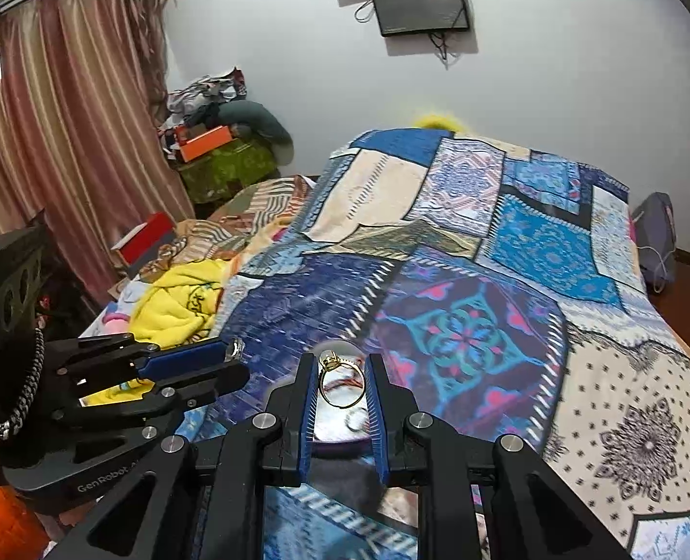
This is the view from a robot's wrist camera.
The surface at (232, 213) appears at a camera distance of 44 inches.
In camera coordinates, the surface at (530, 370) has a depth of 9 inches.
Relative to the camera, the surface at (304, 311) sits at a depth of 13 inches.
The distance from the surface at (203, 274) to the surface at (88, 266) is 52 inches.
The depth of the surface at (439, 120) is 48 inches.
